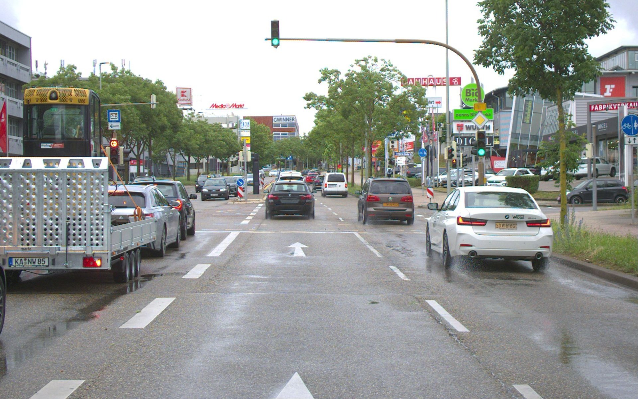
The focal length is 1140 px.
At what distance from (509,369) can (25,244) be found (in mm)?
7686

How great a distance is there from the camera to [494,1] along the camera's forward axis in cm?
2601

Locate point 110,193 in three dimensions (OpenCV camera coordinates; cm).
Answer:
(-268, -3, 1482)

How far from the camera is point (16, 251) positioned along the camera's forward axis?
48.3ft

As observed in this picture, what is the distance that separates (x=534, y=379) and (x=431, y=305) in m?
5.03

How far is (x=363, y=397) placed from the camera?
8.20m

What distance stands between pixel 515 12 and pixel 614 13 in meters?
2.21

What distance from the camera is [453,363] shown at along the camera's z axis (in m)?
9.68

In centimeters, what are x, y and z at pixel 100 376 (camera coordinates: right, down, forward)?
(-169, 140, 888)

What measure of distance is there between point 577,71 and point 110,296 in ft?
45.8

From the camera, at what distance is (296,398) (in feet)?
26.4

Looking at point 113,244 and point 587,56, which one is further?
point 587,56

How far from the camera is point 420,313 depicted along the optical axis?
43.2 feet

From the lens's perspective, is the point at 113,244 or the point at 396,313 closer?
the point at 396,313

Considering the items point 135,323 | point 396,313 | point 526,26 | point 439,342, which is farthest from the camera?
point 526,26

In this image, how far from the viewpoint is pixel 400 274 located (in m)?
18.8

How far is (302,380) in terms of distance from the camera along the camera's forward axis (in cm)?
873

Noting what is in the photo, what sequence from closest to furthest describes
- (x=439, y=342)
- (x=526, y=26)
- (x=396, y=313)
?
(x=439, y=342), (x=396, y=313), (x=526, y=26)

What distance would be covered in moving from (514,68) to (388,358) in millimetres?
17366

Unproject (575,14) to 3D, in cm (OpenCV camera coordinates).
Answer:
(574, -398, 2526)

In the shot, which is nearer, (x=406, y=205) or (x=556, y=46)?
(x=556, y=46)

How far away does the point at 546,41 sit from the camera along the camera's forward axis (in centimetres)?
2458

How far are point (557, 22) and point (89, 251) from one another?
1326cm
